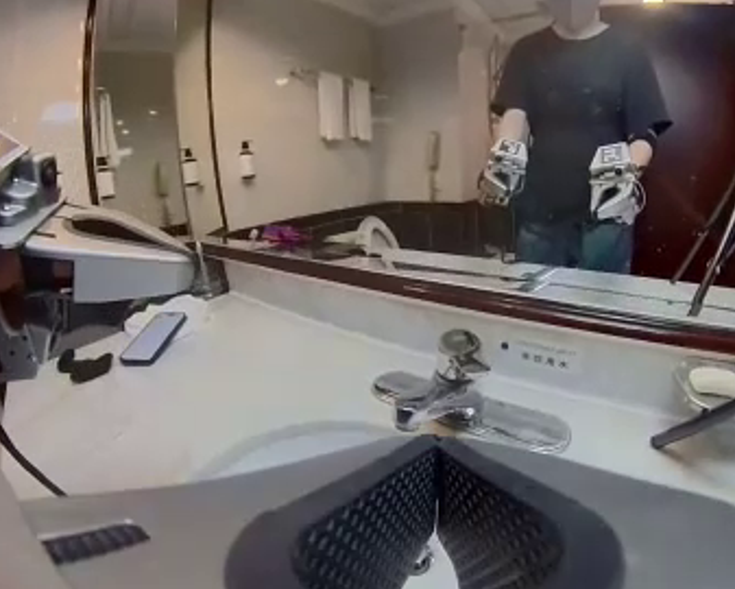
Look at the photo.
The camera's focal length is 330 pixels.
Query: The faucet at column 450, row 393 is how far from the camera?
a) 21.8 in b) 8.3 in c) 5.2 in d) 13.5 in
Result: d) 13.5 in
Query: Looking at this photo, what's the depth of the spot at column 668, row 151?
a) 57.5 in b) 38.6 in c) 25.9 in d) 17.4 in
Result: b) 38.6 in
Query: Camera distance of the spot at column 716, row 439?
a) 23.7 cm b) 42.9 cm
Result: a) 23.7 cm
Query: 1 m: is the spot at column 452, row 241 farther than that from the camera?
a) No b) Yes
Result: b) Yes
